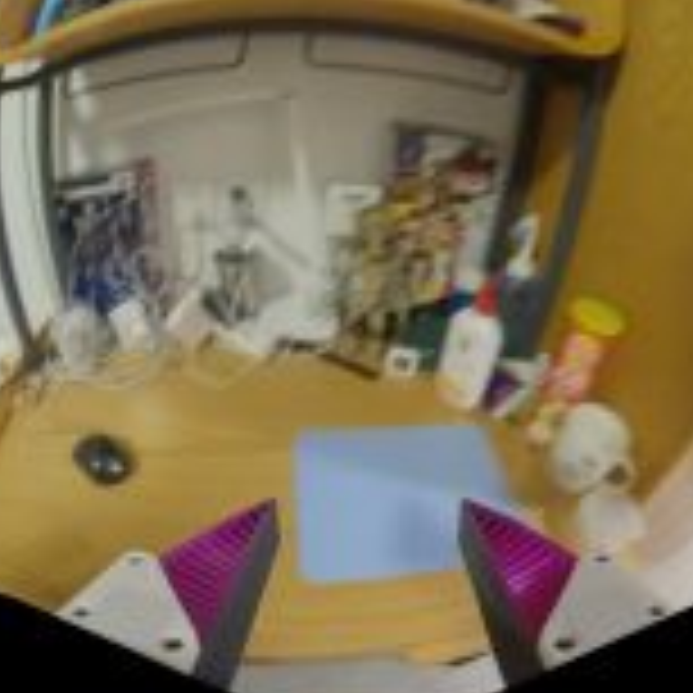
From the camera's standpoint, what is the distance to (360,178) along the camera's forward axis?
2.156ft

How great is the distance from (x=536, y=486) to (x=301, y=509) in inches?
12.43

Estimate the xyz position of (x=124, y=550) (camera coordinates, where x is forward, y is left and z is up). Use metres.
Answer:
(0.363, 0.263, -0.236)

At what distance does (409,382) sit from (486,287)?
20.4 cm

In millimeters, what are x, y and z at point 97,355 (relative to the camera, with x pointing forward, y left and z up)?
(591, 434, -14)

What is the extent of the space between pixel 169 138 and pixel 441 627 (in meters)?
0.803

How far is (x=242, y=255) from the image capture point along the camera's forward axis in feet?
2.085

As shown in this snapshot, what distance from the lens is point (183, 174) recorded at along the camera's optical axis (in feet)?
1.980

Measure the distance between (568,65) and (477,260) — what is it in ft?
1.396

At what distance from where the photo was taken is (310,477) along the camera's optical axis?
18.87 inches

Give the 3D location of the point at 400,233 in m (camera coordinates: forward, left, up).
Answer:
(0.624, -0.087, 0.185)

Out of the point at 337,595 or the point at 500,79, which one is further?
the point at 500,79

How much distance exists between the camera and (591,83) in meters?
0.405

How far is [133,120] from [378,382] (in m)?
0.627

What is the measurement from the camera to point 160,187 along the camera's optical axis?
0.613 meters

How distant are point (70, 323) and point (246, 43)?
55.0cm

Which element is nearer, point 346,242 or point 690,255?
point 690,255

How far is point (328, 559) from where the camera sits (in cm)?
39.2

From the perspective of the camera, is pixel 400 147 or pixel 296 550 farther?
pixel 400 147

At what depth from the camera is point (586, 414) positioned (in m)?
0.459

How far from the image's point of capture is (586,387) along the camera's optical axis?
46.6 centimetres

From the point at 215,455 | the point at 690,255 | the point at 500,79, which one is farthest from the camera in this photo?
the point at 500,79

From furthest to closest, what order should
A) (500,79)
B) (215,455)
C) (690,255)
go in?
1. (500,79)
2. (215,455)
3. (690,255)
